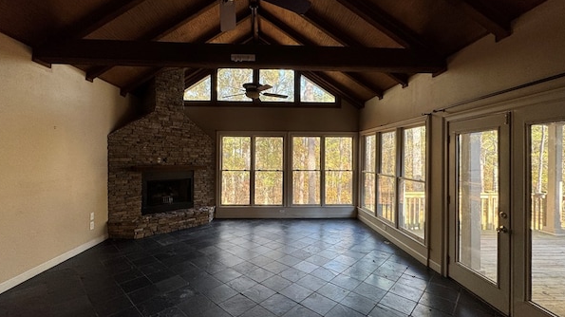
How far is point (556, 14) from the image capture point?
217 centimetres

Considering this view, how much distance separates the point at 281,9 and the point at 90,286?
17.0 feet

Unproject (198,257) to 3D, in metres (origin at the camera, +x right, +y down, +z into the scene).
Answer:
(-1.33, 1.57, 3.96)

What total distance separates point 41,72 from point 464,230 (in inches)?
237

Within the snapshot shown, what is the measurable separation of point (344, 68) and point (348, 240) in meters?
3.17

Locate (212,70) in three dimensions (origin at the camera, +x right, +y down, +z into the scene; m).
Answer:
(-1.82, -2.27, 6.36)

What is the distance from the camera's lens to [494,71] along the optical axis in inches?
109

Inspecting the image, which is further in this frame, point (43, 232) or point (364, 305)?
point (43, 232)

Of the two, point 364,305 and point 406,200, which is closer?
point 364,305

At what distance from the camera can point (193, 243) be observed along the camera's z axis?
15.1 feet

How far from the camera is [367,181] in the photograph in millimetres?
6350

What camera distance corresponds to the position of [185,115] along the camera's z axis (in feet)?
19.3

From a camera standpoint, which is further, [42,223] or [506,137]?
[42,223]

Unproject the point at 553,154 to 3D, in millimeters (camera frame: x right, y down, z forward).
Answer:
(2438, -41, 2336)

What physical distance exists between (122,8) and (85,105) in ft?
6.54

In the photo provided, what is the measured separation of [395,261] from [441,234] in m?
0.81

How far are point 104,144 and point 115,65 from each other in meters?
2.01

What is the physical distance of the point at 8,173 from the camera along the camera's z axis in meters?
2.86

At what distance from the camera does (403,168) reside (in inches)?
190

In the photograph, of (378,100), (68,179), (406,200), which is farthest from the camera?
(378,100)

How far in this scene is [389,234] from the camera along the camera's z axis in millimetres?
5016

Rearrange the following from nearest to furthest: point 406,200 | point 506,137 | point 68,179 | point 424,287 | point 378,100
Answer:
point 506,137, point 424,287, point 68,179, point 406,200, point 378,100

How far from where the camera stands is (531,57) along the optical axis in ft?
7.81
